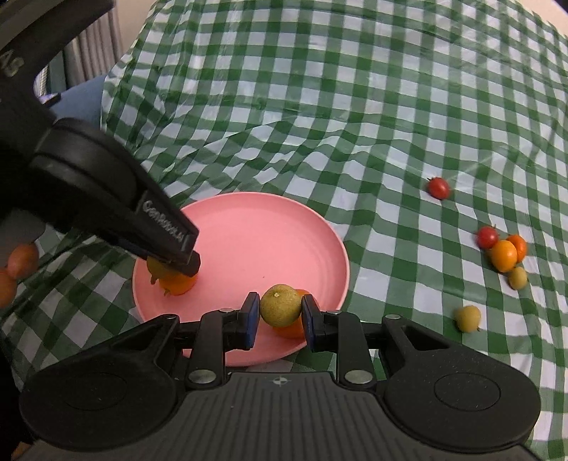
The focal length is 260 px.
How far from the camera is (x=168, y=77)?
42.3 cm

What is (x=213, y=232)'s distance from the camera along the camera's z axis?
11.10 inches

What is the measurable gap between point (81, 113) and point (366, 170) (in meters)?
0.445

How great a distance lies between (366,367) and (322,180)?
316 mm

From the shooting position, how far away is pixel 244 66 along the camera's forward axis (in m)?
0.443

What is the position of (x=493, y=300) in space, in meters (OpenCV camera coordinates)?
(0.238, 0.071, 0.220)

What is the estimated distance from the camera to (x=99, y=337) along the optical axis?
19.2 centimetres

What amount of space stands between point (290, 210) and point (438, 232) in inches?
7.47

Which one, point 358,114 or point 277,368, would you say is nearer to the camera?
point 277,368

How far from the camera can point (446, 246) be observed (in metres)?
0.277

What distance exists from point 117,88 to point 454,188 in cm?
57.6

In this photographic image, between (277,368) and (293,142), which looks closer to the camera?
(277,368)

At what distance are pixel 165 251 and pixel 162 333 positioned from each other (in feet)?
0.137

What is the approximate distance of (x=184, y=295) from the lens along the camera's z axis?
0.227m

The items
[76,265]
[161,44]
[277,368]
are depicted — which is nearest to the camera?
[277,368]

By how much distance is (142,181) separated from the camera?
7.9 cm

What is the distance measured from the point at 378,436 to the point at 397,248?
0.873 ft

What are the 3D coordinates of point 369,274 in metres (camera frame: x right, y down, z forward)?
(0.088, 0.038, 0.253)

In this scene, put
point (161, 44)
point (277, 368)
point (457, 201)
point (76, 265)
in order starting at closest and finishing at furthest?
point (277, 368) → point (76, 265) → point (457, 201) → point (161, 44)

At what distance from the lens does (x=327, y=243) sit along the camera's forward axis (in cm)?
25.8

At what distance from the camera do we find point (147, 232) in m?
0.089

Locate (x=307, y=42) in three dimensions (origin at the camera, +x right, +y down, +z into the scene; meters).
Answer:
(0.050, -0.376, 0.410)
